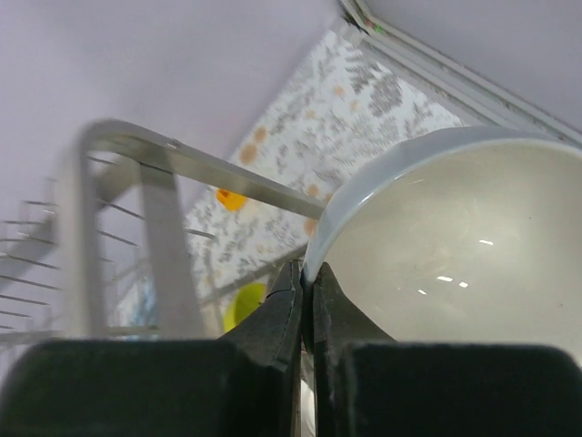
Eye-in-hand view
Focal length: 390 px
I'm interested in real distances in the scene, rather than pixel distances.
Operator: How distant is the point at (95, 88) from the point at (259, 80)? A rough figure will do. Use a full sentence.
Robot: Measured in 3D, the distance from the point at (259, 80) to the point at (95, 88) is 25 centimeters.
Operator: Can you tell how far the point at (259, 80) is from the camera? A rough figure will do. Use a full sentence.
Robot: From where the picture was taken, the point at (259, 80) is about 67 centimeters away.
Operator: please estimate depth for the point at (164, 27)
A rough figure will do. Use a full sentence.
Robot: Along the camera's viewing axis, the point at (164, 27) is 53 centimeters out.
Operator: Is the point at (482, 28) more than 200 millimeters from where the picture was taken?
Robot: Yes
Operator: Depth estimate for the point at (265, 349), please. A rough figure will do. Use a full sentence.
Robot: The depth of the point at (265, 349) is 7 centimeters.
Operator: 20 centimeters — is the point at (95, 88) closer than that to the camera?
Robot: No
